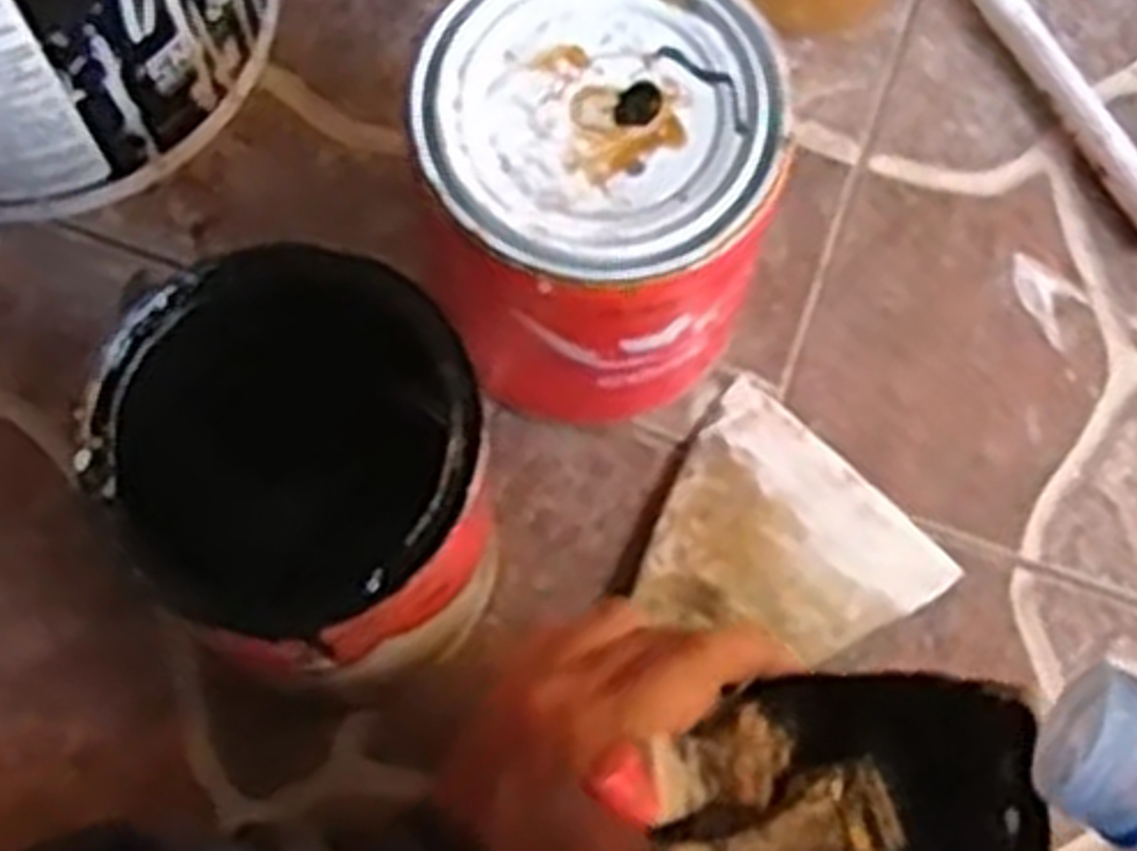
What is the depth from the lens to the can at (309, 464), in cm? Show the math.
Opposite edges: (283, 241), (286, 687)
Real size across the view ~ 12.5 cm
Size in the image = sqrt((286 - 283)**2 + (687 - 241)**2) = 446 px
Focal length ~ 1660 px
Depth = focal length * real size / size in the image = 1660 * 12.5 / 446 = 46.5 cm
